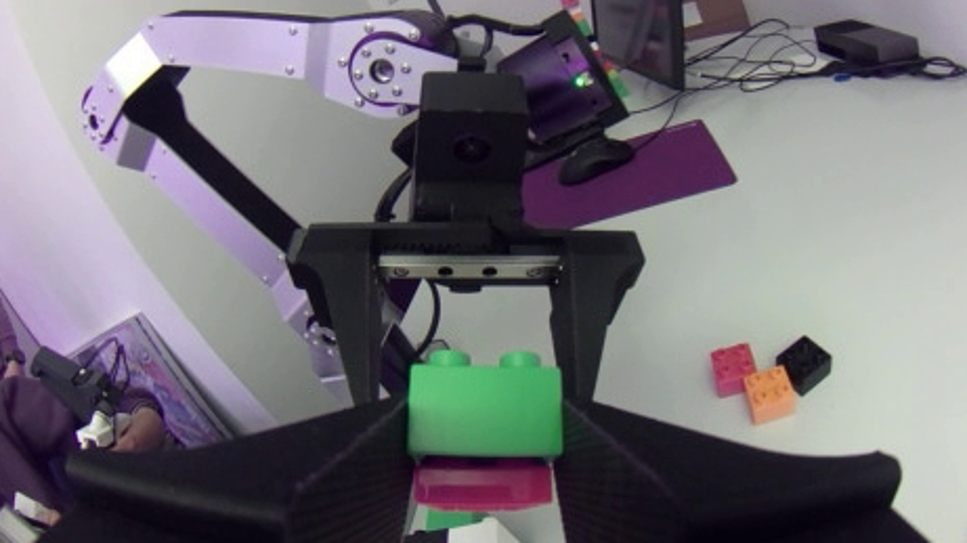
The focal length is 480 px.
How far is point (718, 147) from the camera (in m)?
0.61
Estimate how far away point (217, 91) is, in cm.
125.8
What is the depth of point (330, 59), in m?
0.26
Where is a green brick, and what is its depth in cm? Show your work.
Location: (483, 409)
Endpoints: (410, 403), (561, 403)
Apparent span = 561 − 410 = 151 px
Physical span ≈ 3.1 cm
Distance = focal length × physical span / apparent span = 480 × 3.1 / 151 = 9.9 cm
